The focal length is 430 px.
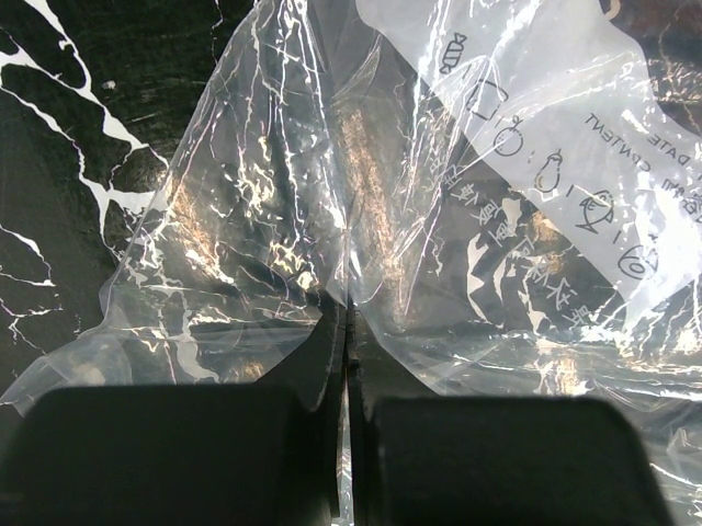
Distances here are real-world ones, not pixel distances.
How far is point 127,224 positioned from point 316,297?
64 millimetres

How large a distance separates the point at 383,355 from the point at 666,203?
122 millimetres

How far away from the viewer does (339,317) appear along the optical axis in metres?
0.134

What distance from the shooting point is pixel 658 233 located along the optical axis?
0.499 feet

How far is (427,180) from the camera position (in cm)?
14.0

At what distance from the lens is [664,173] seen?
146 millimetres

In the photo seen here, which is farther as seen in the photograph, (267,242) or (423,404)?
(267,242)

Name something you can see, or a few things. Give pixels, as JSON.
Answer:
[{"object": "clear zip-top bag", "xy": [439, 219]}]

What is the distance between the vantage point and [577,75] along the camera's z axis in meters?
0.136

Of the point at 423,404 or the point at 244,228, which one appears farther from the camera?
the point at 244,228

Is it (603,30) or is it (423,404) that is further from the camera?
(603,30)

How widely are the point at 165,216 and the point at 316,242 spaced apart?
4.8 centimetres

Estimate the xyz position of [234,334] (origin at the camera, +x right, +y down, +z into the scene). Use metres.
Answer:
(-0.041, 0.024, 0.149)

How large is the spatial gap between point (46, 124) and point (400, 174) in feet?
0.347

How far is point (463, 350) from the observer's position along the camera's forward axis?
0.160m

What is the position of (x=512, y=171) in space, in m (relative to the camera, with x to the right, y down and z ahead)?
(0.054, -0.032, 0.143)

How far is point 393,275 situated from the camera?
14.9cm

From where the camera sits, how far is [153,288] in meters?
0.141
